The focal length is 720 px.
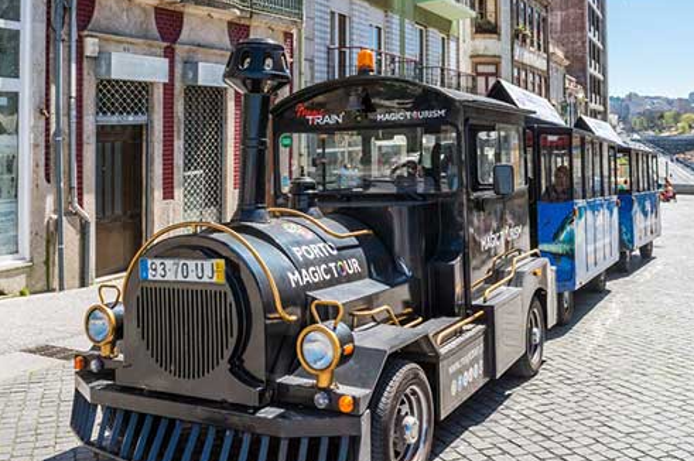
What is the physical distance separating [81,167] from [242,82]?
26.7ft

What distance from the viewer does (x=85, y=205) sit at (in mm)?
12004

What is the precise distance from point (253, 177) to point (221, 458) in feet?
5.84

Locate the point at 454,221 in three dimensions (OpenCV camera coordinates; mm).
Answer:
(843, -73, 5602)

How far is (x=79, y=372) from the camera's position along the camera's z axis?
15.5ft

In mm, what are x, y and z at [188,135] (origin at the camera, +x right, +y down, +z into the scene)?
(-3138, -1895, 14197)

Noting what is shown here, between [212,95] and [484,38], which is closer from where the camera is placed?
[212,95]

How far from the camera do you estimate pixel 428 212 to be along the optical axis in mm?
5572

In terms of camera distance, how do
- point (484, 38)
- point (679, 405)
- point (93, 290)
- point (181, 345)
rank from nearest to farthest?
point (181, 345)
point (679, 405)
point (93, 290)
point (484, 38)

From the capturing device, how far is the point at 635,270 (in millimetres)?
14815

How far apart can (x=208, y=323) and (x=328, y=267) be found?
0.92m

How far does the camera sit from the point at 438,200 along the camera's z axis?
18.5 feet

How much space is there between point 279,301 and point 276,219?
3.07ft

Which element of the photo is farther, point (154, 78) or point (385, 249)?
point (154, 78)

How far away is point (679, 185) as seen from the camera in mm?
64770

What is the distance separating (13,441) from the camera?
17.3 feet

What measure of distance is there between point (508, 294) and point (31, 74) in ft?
28.2

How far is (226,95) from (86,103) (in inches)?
143

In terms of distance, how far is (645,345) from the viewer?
26.8ft

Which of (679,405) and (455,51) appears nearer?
(679,405)

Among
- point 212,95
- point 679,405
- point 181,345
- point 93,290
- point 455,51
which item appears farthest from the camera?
point 455,51

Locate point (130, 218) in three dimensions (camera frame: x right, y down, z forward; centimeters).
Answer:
(-399, -23, 1329)

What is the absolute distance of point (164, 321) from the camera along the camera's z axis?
4.26 m
